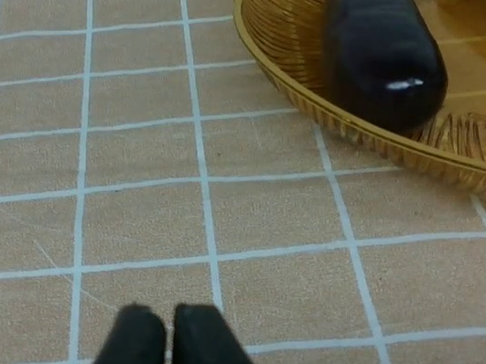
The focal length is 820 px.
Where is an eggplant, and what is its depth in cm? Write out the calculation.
Pixel: (386, 80)
Edge pixels: (321, 47), (417, 8)
Size in pixels = √((417 − 321)² + (47 − 8)²) = 104 px
True size ≈ 3.8 cm
Distance = focal length × true size ÷ size in pixels = 820 × 3.8 ÷ 104 = 30.0 cm
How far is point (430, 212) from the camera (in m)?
0.29
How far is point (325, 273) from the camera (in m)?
0.28
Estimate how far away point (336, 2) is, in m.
0.34
